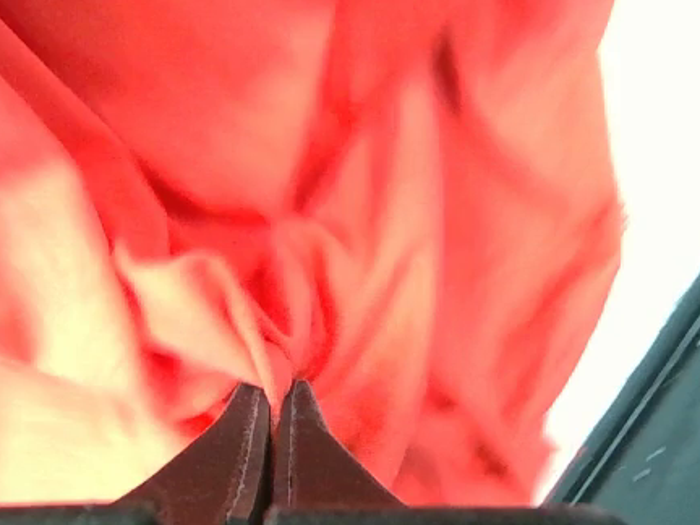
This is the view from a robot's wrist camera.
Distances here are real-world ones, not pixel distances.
the spot at 519,352 / the spot at 503,260 distance:
3cm
distance from camera to the spot at 519,352:
23cm
nearer the camera, the spot at 51,344 or the spot at 579,166:
the spot at 51,344
est. distance the spot at 579,166 to the spot at 51,344:
19cm
nearest to cam (the spot at 519,206|the spot at 42,193):
the spot at 42,193
